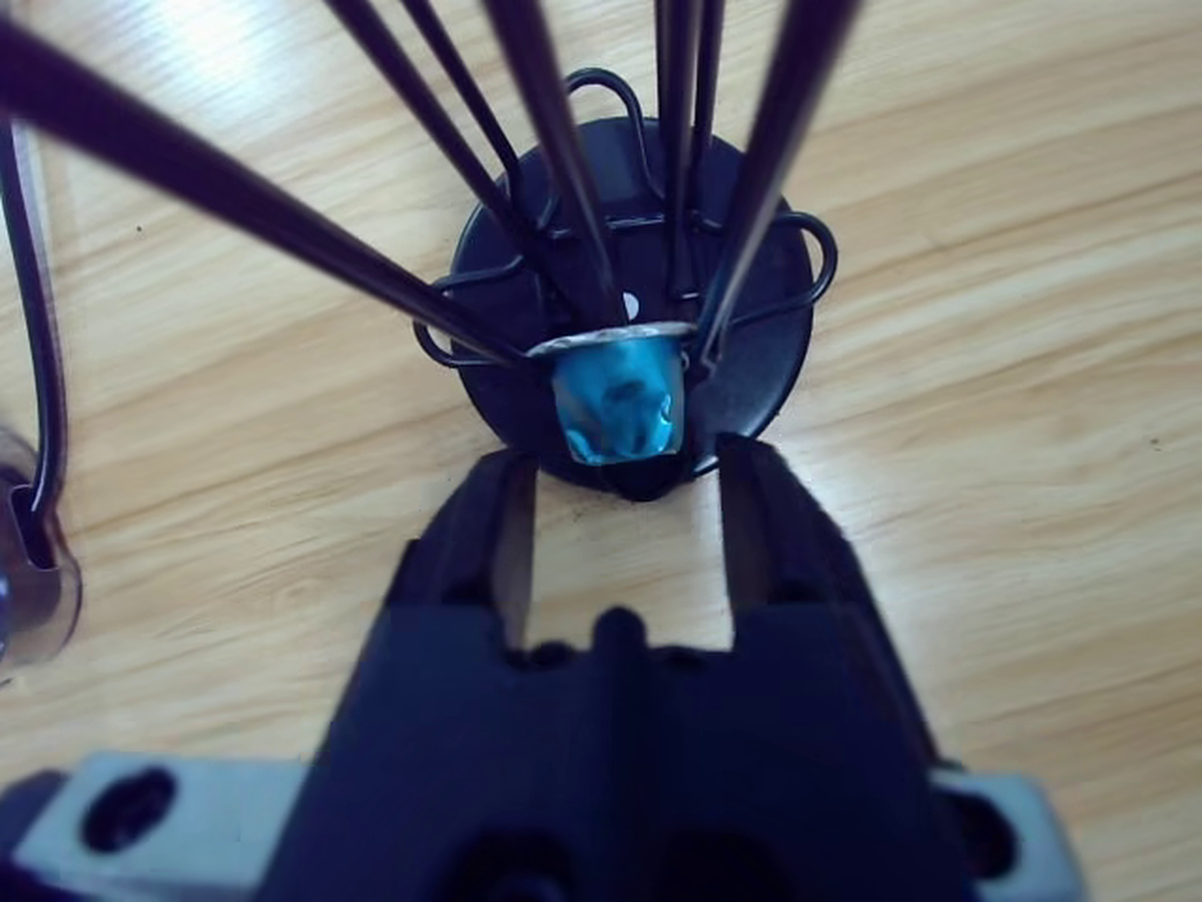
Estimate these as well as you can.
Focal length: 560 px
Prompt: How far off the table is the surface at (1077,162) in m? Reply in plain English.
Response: Its height is 0.000 meters.

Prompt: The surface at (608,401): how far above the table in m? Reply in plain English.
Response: It's 0.070 meters up.

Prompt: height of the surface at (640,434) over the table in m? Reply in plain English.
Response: Its height is 0.067 meters.

